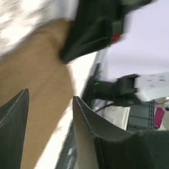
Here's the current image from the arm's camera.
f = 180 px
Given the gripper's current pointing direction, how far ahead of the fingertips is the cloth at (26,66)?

5.3 cm

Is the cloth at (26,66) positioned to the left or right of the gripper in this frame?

Left

